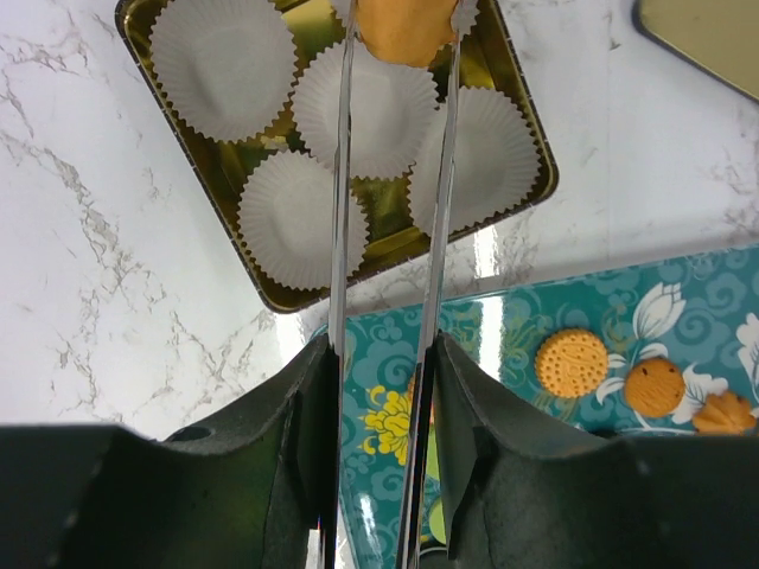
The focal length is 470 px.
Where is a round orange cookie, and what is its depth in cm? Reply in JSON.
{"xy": [573, 358], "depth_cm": 30.5}
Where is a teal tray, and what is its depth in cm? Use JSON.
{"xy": [683, 308], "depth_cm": 31.3}
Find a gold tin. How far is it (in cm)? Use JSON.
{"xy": [222, 165], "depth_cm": 24.8}
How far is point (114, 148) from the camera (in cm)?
27.6
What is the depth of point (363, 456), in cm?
32.9
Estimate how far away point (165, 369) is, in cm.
31.1
